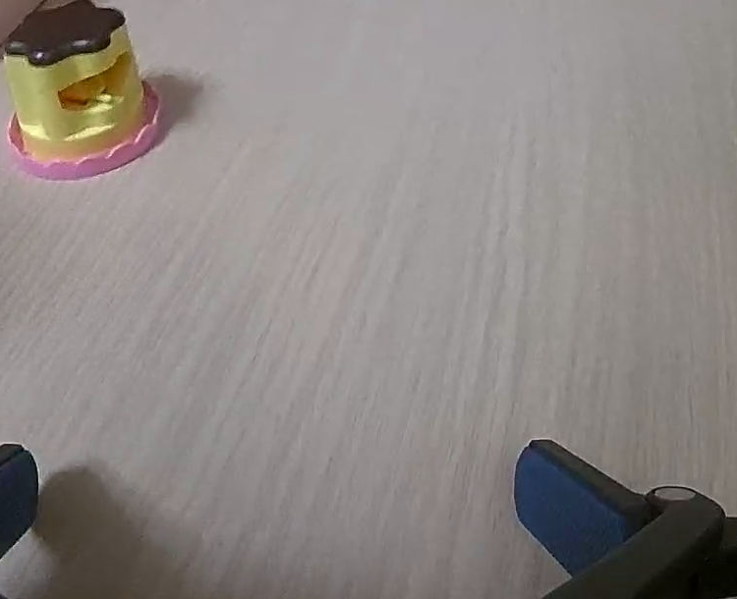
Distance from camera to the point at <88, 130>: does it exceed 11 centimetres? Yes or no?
yes
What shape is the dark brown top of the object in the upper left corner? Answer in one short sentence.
It has a scalloped shape with rounded lobes, a bit like a flower.
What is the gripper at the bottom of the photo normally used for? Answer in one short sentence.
It is used for grasping and picking up objects.
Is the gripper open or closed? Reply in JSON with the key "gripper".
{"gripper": "open"}
